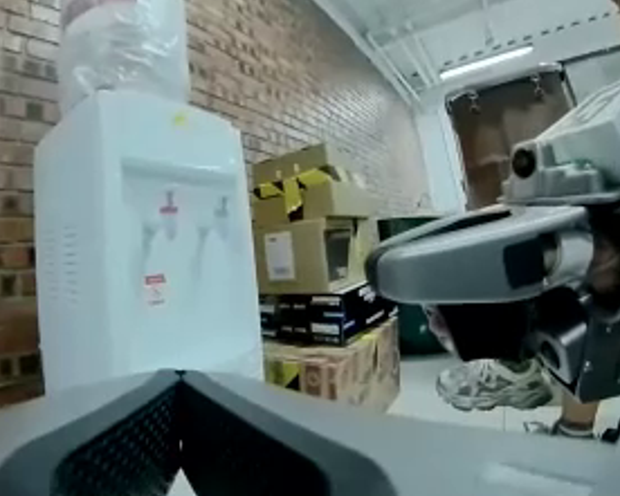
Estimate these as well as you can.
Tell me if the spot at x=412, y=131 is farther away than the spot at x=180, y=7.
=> yep
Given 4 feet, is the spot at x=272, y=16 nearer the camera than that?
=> nope
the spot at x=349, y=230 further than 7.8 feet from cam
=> nope
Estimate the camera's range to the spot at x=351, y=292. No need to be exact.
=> 4 feet
